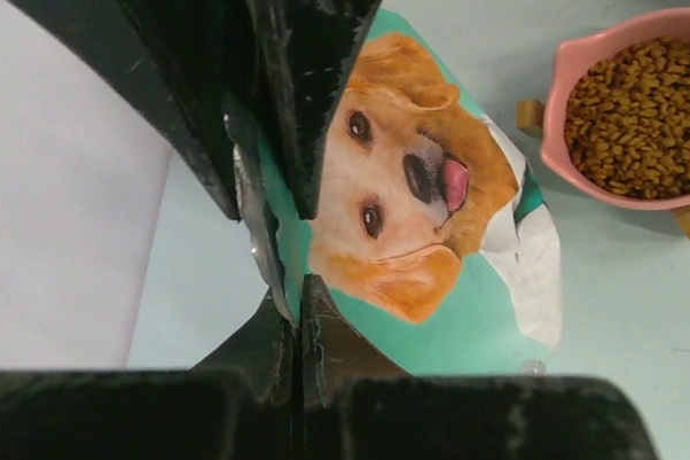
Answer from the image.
| the pink bowl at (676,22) sideways distance from gripper | 9.3 in to the right |
| the bag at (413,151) horizontal side vs hand | Right |
| the bag distance from lens | 7.9 in |
